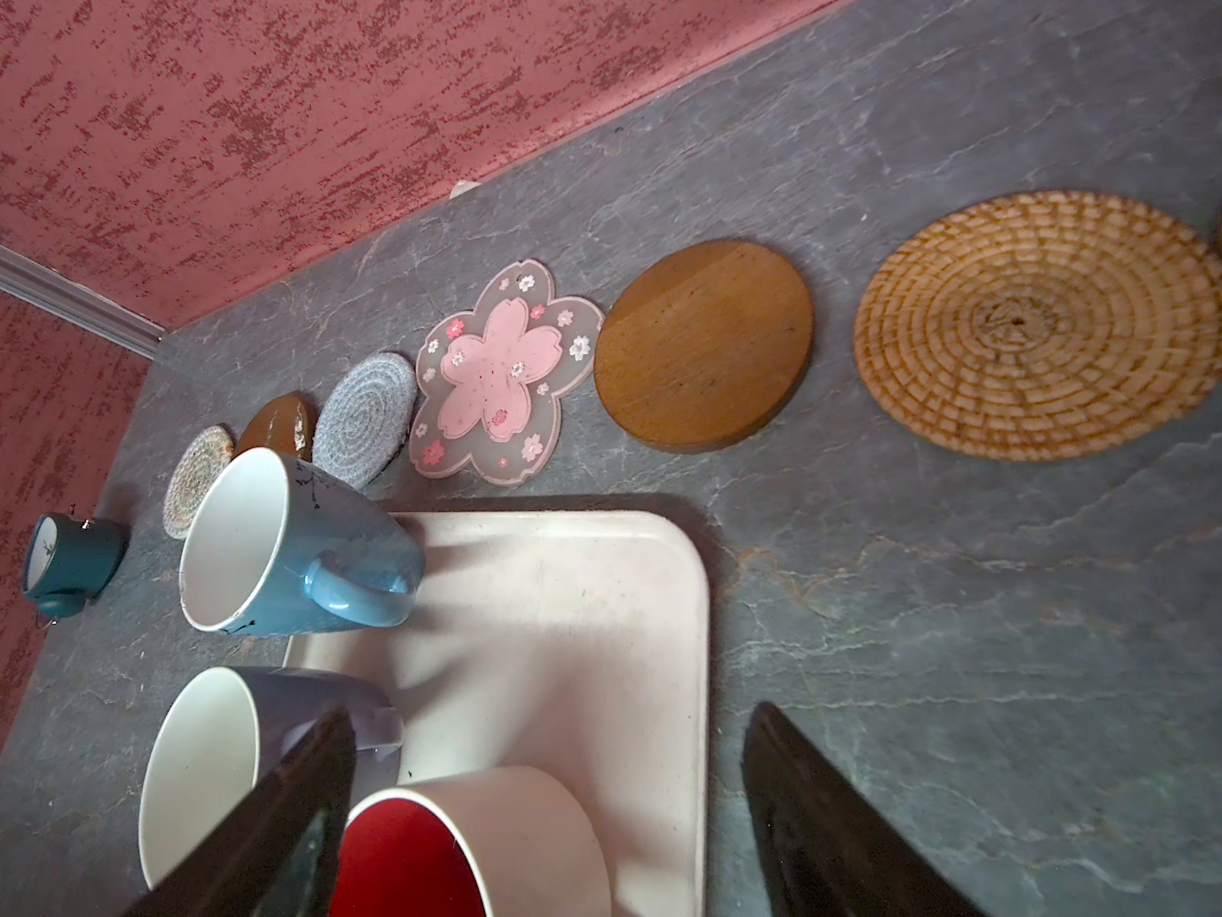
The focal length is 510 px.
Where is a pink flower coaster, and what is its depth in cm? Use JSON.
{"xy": [507, 354], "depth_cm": 34.0}
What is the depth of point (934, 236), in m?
0.224
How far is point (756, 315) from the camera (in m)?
0.247
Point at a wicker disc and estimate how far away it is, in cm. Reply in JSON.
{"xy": [1047, 319], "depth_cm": 19.4}
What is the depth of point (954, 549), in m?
0.189
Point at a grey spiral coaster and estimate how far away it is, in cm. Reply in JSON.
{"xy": [370, 406], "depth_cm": 39.4}
